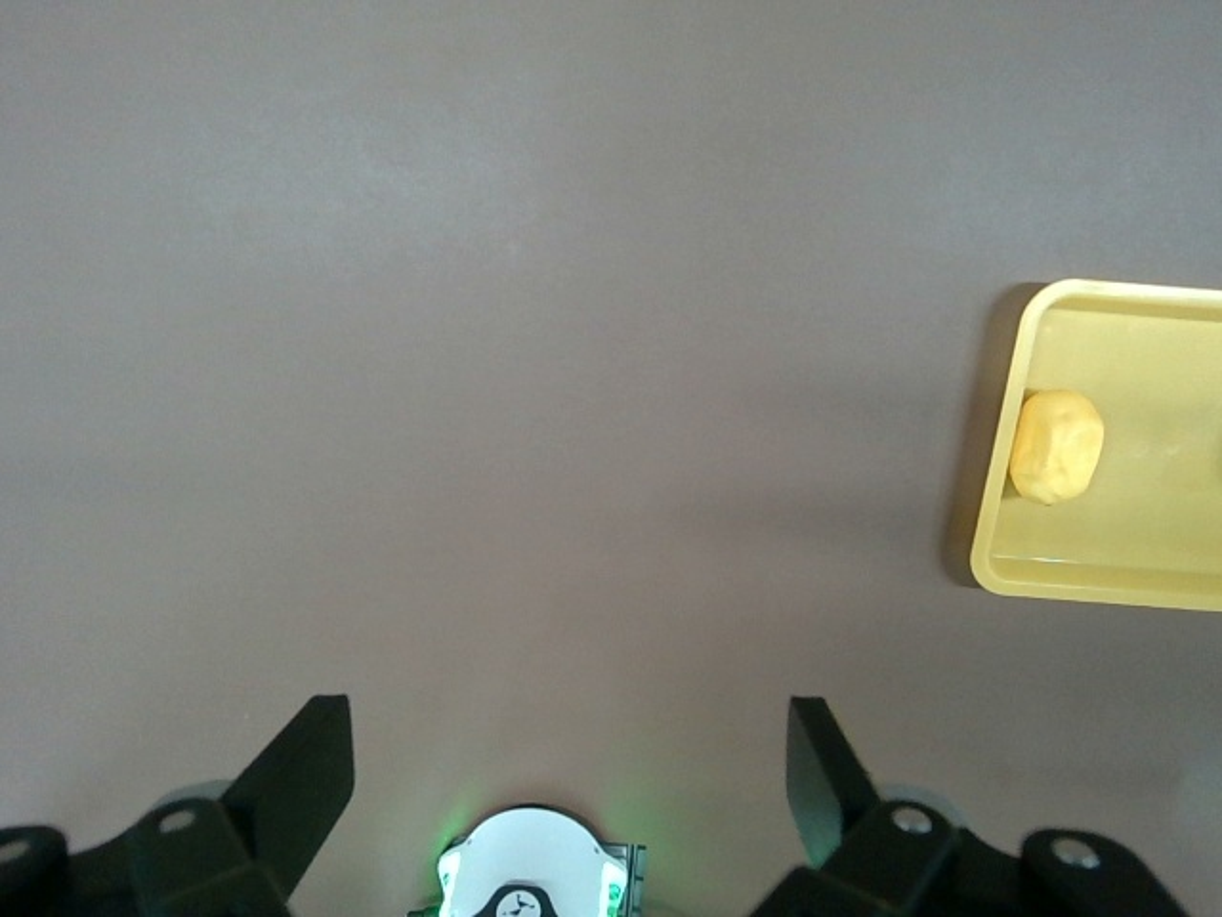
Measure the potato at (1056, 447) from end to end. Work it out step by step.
Actual span ≈ 8.7 cm
Edge pixels: (1044, 502), (1069, 392)
Span in pixels = √((1069 − 1044)² + (502 − 392)²) = 113 px
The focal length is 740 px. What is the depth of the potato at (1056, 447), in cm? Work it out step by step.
Depth = focal length × actual span / span in pixels = 740 × 8.7 / 113 = 57.0 cm
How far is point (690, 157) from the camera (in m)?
0.563
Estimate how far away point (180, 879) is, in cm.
9.0
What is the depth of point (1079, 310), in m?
0.581
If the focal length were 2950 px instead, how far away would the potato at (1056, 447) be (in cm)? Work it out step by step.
Depth = focal length × actual span / span in pixels = 2950 × 8.7 / 113 = 227.1 cm
